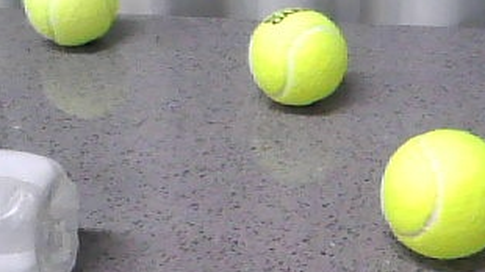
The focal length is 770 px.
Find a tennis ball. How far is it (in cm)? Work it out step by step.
Pixel: (445, 182)
Endpoints: (447, 130), (447, 258)
Apparent size = 258 - 130 = 128 px
Actual size: about 6.4 cm
Depth = focal length * actual size / apparent size = 770 * 6.4 / 128 = 38.5 cm
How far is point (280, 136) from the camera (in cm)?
50.7
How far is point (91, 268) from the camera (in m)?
0.395
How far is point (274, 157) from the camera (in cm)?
48.6
